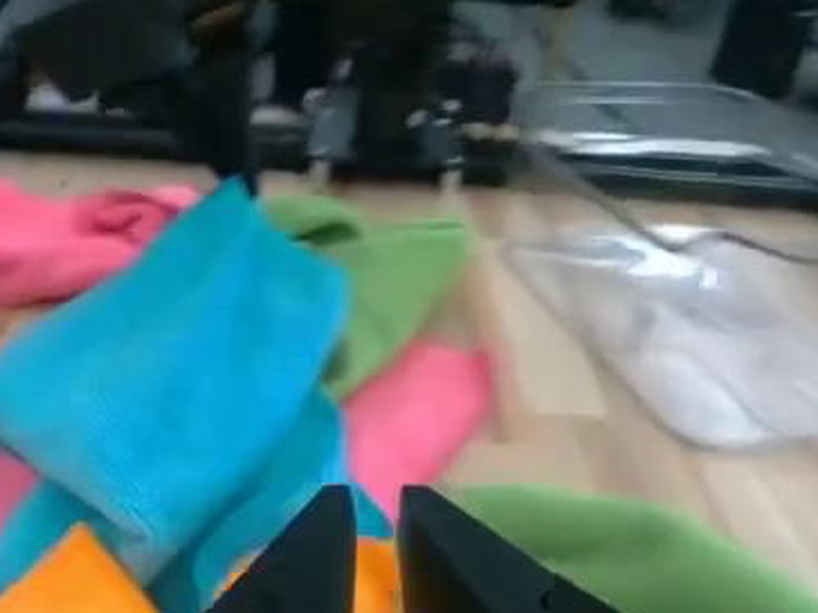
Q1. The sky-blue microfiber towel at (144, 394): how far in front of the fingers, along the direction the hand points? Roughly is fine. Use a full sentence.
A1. The axial distance from the jaws to the sky-blue microfiber towel at (144, 394) is 15 cm.

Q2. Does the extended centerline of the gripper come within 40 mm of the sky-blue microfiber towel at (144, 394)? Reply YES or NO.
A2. NO

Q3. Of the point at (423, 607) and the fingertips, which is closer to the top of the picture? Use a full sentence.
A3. The fingertips are closer to the top edge than the point at (423, 607).

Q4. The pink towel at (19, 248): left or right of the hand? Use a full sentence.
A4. For alignment with the pink towel at (19, 248), the direction of travel is left.

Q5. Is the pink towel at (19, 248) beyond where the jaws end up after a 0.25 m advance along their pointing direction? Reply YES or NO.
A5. YES

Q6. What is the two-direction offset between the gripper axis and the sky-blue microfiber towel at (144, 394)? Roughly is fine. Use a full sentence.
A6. To line the gripper up with the sky-blue microfiber towel at (144, 394) in its own frame, it should move 7 cm to the left and 4 cm down.

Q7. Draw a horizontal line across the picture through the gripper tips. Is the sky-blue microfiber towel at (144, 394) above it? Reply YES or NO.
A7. YES.

